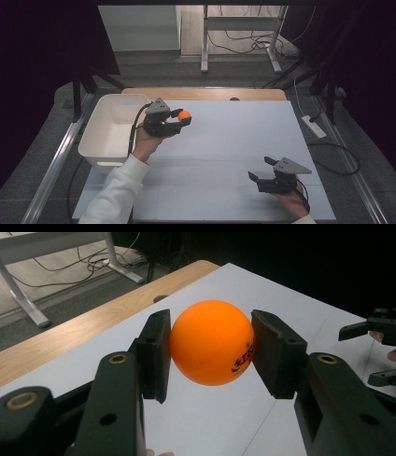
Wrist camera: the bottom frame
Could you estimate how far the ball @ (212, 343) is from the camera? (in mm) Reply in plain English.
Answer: 87mm.
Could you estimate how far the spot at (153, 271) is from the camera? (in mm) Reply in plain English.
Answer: 1937mm.
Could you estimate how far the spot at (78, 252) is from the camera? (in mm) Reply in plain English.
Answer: 2121mm.
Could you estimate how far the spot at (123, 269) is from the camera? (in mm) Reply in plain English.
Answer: 1870mm.
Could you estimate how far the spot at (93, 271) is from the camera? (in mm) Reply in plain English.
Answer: 1862mm.
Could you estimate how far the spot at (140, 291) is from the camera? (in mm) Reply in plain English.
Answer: 504mm.
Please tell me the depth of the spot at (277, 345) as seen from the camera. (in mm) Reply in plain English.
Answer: 83mm, roughly.
